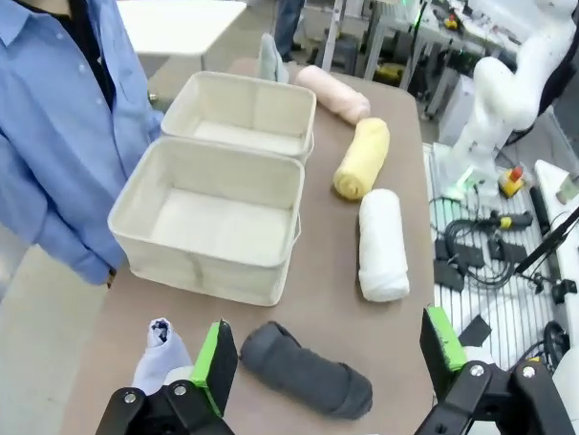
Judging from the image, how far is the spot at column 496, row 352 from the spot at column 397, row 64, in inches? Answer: approx. 109.7 inches
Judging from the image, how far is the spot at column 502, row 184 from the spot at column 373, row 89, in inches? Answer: approx. 21.3 inches
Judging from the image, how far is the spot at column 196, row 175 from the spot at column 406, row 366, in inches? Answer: approx. 20.9 inches
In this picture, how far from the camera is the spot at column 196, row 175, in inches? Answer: approx. 26.1 inches
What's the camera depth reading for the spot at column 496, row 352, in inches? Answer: approx. 27.8 inches
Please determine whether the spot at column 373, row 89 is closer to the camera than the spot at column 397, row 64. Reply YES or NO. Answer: YES
